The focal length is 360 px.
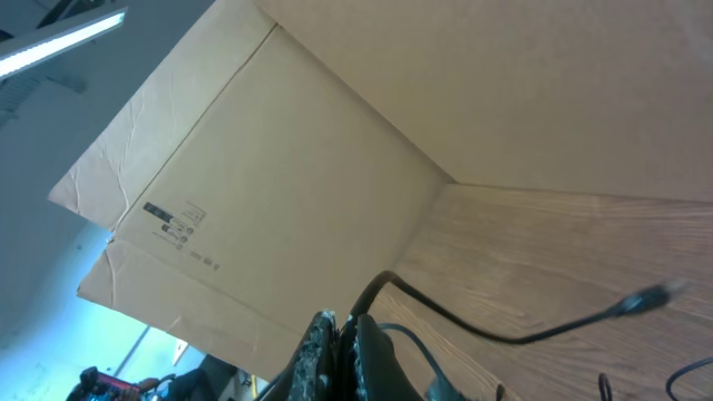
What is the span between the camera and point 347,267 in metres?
1.026

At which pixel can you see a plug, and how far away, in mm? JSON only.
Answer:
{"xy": [646, 300], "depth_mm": 502}

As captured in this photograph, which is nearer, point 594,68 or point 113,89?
point 594,68

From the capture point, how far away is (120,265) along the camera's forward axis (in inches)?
32.43

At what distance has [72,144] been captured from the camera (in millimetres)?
3044

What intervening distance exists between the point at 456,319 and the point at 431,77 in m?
0.471

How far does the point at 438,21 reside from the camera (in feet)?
1.704

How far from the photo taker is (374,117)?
3.345ft

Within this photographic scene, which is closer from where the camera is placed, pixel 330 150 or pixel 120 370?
pixel 330 150

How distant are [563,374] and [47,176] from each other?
3.798 metres

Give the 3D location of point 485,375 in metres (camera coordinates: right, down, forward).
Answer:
(0.234, 0.314, 0.636)

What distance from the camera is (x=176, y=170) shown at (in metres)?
0.853

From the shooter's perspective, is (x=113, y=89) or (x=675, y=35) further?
(x=113, y=89)

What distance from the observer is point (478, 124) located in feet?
2.293

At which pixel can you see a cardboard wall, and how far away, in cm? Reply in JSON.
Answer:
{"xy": [335, 134], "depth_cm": 98.4}

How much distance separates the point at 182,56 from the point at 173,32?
2.960 meters

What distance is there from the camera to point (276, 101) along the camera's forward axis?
3.026 ft

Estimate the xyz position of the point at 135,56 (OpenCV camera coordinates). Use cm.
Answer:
(-193.3, -126.6, 317.9)

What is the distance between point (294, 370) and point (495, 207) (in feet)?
2.869
